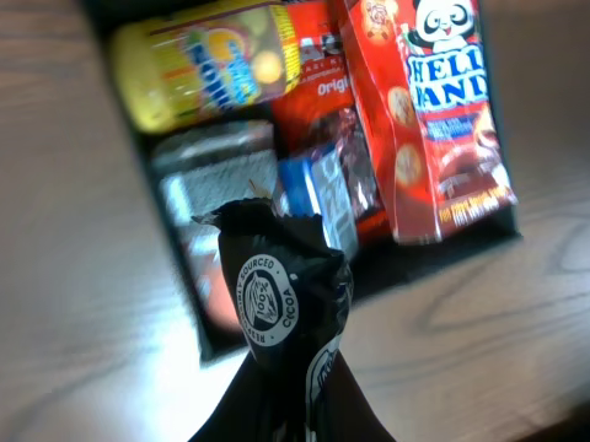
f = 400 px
- the spot at pixel <364, 112> depth from viewpoint: 22.4 cm.
- true distance the spot at pixel <38, 77> to the spot at pixel <364, 112>: 18.8 cm.
- distance from camera to the spot at pixel <66, 219>: 24.0 cm.
- direct distance the spot at pixel <392, 157>–the spot at pixel <66, 219>: 19.5 cm.
- deeper object, the spot at pixel <44, 49> vs the spot at pixel <441, 59>: The spot at pixel <44, 49>.
- the spot at pixel <134, 300> depth value: 25.9 cm.
- direct distance the spot at pixel <441, 59>–the spot at pixel <44, 49>: 21.7 cm.
